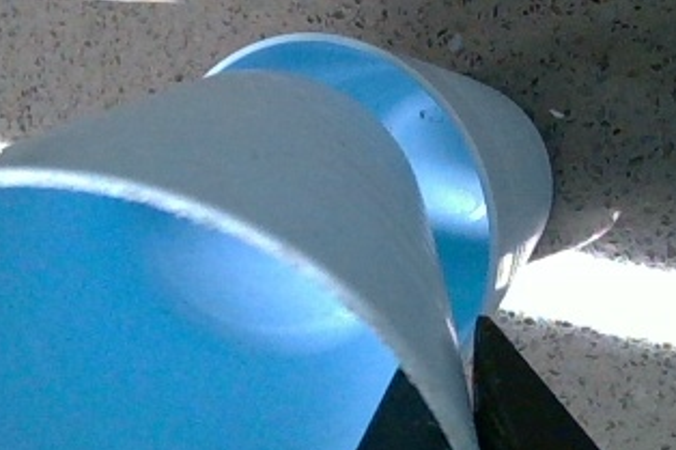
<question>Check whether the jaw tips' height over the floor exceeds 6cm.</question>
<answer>yes</answer>
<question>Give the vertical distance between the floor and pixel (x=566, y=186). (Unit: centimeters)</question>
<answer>0.0cm</answer>
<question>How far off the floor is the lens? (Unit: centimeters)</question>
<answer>22.4cm</answer>
